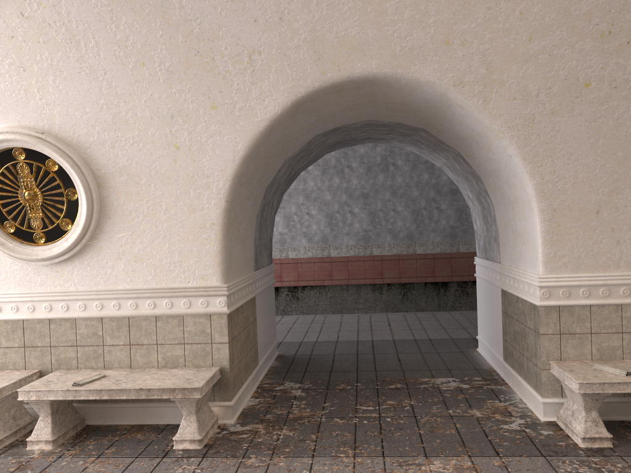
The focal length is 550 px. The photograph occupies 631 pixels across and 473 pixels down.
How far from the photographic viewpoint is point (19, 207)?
5.19 m

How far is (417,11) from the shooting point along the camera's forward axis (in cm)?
383

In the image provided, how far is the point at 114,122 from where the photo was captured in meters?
4.48

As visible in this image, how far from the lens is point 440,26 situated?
3.90 m

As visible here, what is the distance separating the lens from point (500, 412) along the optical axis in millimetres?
4836

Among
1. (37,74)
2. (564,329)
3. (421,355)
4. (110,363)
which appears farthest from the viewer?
(421,355)

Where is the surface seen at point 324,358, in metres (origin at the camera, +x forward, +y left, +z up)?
(7.08, -0.12, -1.58)

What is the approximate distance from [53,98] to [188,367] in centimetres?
252

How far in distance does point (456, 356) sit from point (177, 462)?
397 cm

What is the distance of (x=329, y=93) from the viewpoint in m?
4.49

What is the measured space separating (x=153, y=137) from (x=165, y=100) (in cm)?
35

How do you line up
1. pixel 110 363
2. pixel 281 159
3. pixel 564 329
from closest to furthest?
1. pixel 564 329
2. pixel 110 363
3. pixel 281 159

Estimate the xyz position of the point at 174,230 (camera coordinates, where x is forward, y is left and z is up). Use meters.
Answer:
(4.80, 1.24, 0.06)

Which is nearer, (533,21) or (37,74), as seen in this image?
(533,21)

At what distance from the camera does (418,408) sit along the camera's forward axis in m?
5.03

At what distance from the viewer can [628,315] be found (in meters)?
4.54

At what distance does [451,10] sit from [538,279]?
2279 millimetres

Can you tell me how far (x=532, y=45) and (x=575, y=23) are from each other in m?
0.31

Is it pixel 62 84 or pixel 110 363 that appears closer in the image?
pixel 62 84

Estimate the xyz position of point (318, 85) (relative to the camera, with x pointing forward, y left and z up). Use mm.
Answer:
(4237, -21, 1168)

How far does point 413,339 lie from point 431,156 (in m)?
2.70

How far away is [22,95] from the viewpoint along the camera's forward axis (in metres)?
4.39

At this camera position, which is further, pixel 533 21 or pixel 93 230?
pixel 93 230
